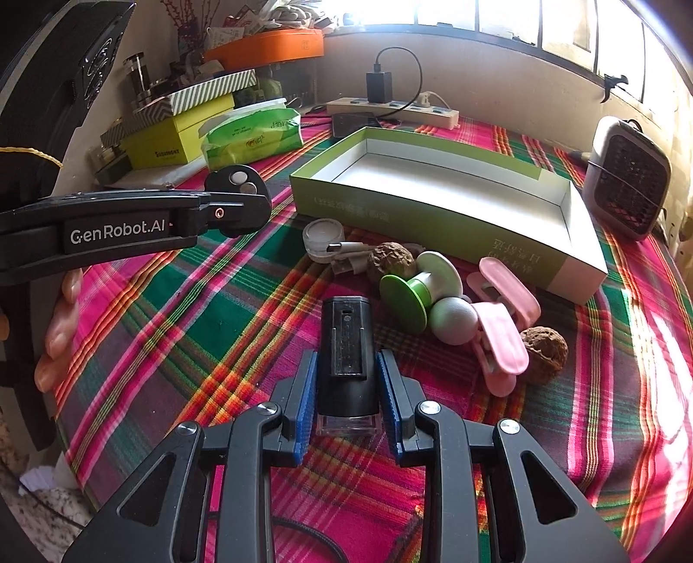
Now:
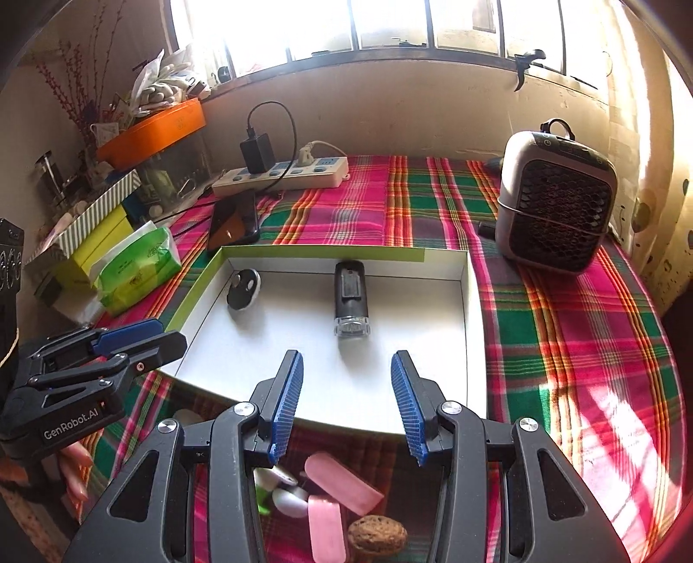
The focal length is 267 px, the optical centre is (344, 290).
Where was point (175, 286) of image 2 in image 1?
[296, 156]
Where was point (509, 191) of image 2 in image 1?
[598, 153]
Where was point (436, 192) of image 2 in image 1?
[532, 156]
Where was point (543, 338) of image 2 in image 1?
[618, 263]
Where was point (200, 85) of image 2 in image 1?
[327, 20]
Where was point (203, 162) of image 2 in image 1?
[312, 88]
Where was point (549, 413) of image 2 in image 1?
[629, 311]
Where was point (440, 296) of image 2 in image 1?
[545, 209]
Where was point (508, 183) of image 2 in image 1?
[598, 148]
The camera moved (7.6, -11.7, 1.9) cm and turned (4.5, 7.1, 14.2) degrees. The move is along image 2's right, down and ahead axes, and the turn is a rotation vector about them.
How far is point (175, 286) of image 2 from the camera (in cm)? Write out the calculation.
Match in image 1: (296, 156)
Lens distortion: too large to triangulate
Depth ≈ 28.6 cm
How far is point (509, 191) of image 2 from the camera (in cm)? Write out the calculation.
Match in image 1: (598, 153)
Lens distortion: too large to triangulate
Depth ≈ 18.9 cm
